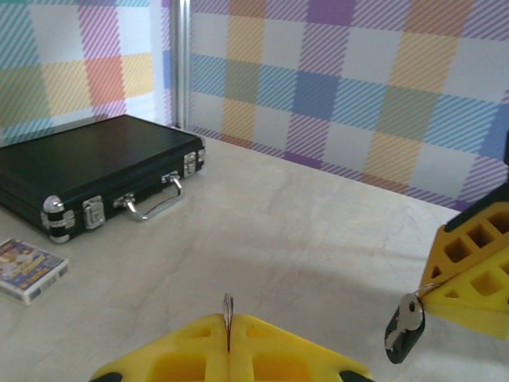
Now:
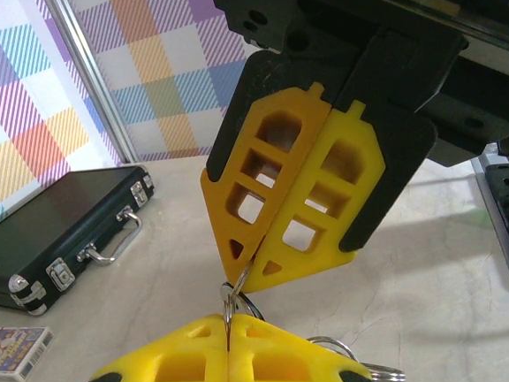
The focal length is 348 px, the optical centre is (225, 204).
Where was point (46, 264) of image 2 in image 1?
[85, 197]
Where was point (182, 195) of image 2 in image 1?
[228, 183]
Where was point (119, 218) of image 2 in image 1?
[164, 180]
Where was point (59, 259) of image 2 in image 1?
[99, 197]
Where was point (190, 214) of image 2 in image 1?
[233, 204]
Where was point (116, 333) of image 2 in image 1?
[133, 294]
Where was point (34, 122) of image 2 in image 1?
[112, 53]
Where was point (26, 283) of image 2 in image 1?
[61, 208]
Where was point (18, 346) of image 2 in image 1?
[34, 267]
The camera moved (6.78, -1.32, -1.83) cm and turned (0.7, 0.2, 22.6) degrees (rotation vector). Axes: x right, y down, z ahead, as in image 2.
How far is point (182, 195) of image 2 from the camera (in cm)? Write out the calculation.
Same point in image 1: (228, 183)
Lens distortion: small
Corrected for the turn = (228, 183) rotated by (-0.7, -0.2, -22.6) degrees = (219, 188)
Disparity in x = 219 - 182 = 37 px
Pixels from centre = 219 - 225 = -6 px
Depth = (focal length × move right - pixels from centre × move ahead) / disparity = (348 × 6.78 - (-6) × (-1.83)) / 37 = (2359.44 - 10.98) / 37 = 2348.46 / 37 = 63.5 cm
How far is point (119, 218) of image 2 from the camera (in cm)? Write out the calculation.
Same point in image 1: (164, 180)
Lens distortion: small
Corrected for the turn = (164, 180) rotated by (-0.7, -0.2, -22.6) degrees = (159, 210)
Disparity in x = 159 - 119 = 40 px
Pixels from centre = 159 - 225 = -66 px
Depth = (focal length × move right - pixels from centre × move ahead) / disparity = (348 × 6.78 - (-66) × (-1.83)) / 40 = (2359.44 - 120.78) / 40 = 2238.66 / 40 = 56.0 cm
